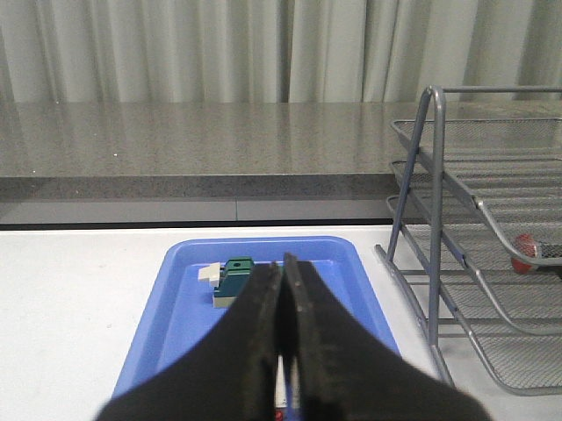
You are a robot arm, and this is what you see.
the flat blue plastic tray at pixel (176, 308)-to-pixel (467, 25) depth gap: 631 mm
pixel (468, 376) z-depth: 434 mm
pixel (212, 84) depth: 1212 mm
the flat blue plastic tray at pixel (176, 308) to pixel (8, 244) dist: 339 mm
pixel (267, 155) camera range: 785 mm
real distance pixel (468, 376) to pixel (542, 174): 261 mm
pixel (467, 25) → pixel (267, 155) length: 740 mm
